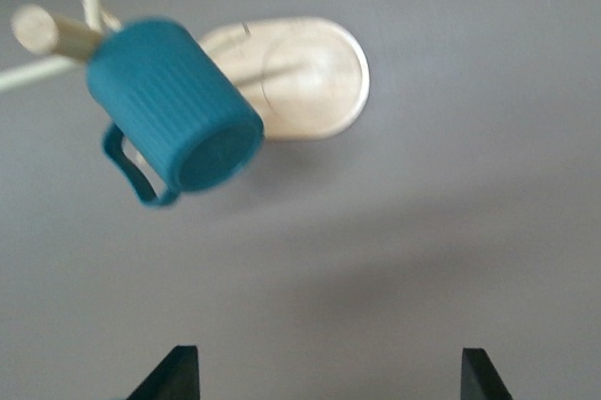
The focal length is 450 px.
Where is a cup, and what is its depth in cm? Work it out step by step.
Location: (168, 101)
Edge pixels: (108, 36), (218, 183)
Size in pixels = √((218 - 108)² + (183 - 36)²) = 184 px
Real size ≈ 11.8 cm
Distance = focal length · real size / size in pixels = 450 · 11.8 / 184 = 28.9 cm
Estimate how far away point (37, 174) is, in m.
0.554
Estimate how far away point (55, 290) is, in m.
0.571
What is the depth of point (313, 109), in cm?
52.6
